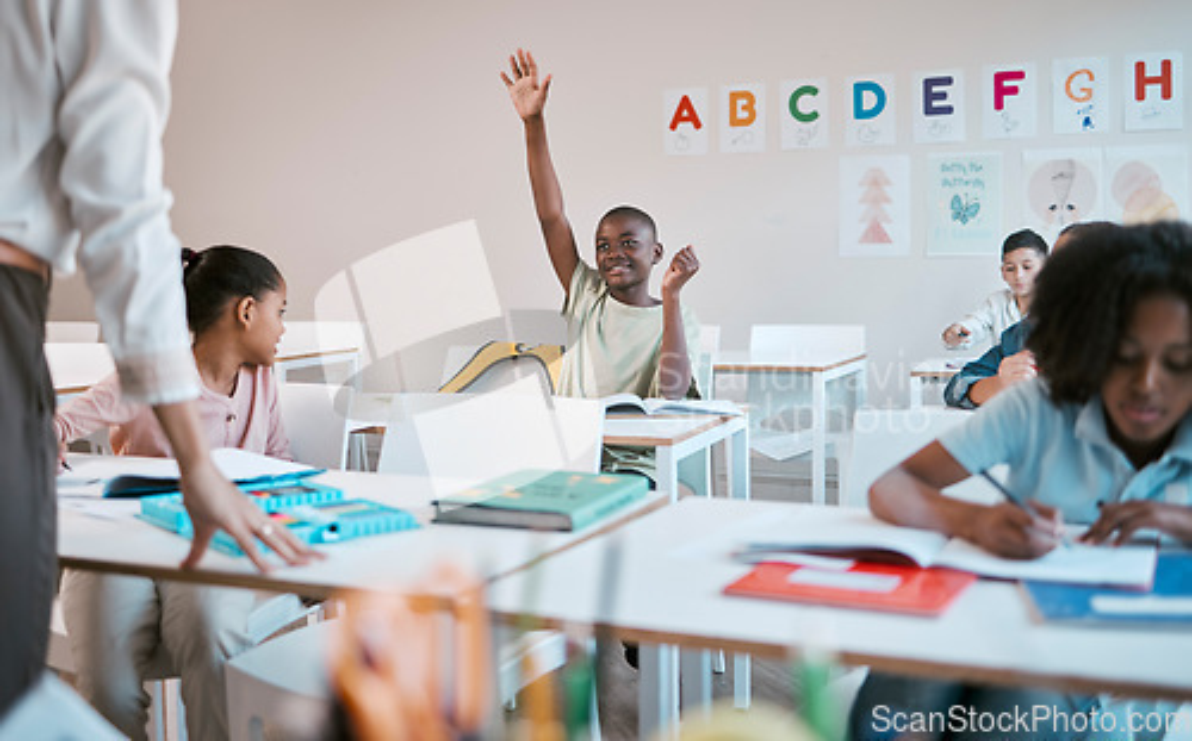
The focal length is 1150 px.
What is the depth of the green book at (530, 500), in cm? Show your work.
Opposite edges: (433, 502), (640, 500)
Real span ~ 27.3 cm
Apparent span = sqrt((640 - 433)**2 + (502 - 500)**2) = 207 px
Depth = focal length * real span / apparent span = 1150 * 27.3 / 207 = 151.7 cm
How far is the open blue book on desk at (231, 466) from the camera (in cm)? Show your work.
Opposite edges: (95, 480), (311, 466)
Real span ~ 32.7 cm
Apparent span = sqrt((311 - 95)**2 + (480 - 466)**2) = 216 px
Depth = focal length * real span / apparent span = 1150 * 32.7 / 216 = 174.1 cm
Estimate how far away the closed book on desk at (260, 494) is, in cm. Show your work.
Opposite edges: (141, 517), (343, 493)
Real span ~ 27.7 cm
Apparent span = sqrt((343 - 141)**2 + (517 - 493)**2) = 203 px
Depth = focal length * real span / apparent span = 1150 * 27.7 / 203 = 156.9 cm
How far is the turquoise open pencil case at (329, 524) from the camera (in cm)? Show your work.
Opposite edges: (211, 542), (412, 514)
Real span ~ 25.5 cm
Apparent span = sqrt((412 - 211)**2 + (542 - 514)**2) = 203 px
Depth = focal length * real span / apparent span = 1150 * 25.5 / 203 = 144.5 cm
